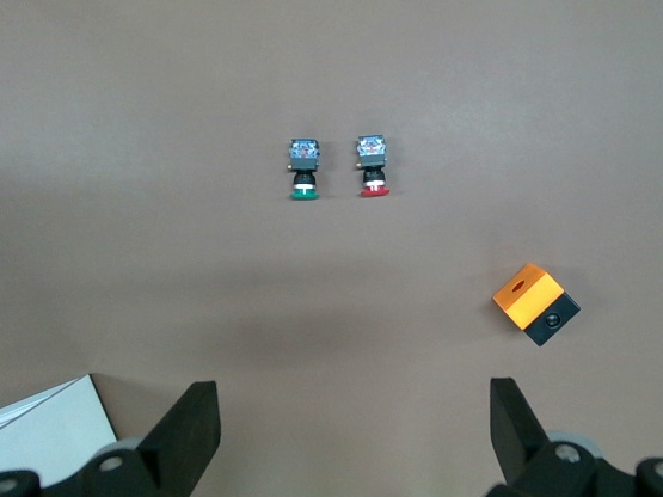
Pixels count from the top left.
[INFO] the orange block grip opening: 7.1 cm
